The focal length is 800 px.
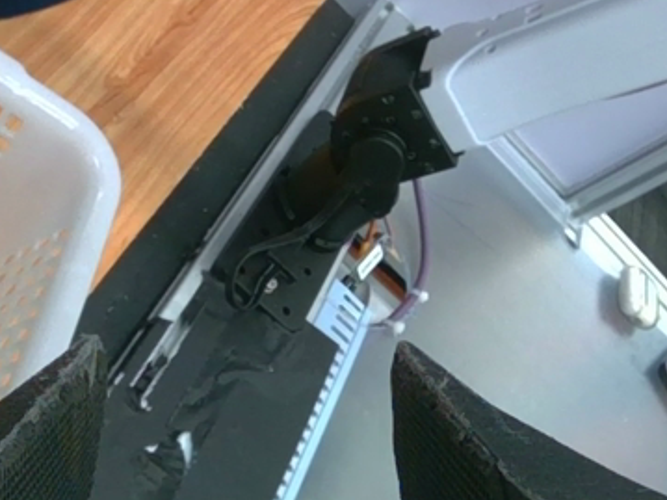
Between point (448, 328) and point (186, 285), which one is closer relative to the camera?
point (186, 285)

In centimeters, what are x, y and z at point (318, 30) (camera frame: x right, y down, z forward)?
(-1.5, -19.6, 72.1)

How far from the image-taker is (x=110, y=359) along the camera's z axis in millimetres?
448

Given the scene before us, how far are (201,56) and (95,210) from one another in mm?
284

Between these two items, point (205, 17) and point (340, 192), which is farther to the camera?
point (205, 17)

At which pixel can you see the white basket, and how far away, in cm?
(6, 129), 35.0 cm

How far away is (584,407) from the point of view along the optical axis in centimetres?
71.9

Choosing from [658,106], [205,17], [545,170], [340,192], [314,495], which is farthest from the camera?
[545,170]

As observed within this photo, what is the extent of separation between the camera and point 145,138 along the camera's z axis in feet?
1.715

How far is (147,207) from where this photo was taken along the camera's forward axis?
0.498 meters

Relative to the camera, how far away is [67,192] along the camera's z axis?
1.152ft

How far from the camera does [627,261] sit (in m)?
0.888

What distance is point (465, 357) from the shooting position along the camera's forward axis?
642 millimetres

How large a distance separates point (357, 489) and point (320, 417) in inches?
2.01

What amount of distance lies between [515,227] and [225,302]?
1.193ft

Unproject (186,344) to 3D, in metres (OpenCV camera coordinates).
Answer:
(-0.088, 0.056, 0.471)

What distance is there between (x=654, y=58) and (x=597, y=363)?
41.3 cm

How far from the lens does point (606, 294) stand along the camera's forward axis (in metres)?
0.834
